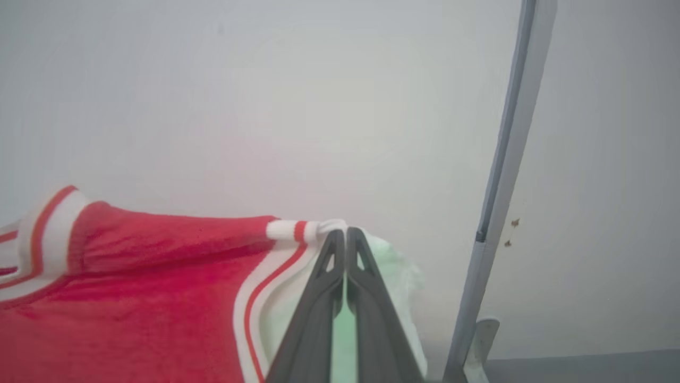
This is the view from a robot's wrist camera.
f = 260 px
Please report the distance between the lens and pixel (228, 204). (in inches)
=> 11.7
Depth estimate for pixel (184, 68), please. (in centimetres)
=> 25.0
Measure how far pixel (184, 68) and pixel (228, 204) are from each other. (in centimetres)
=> 14.4
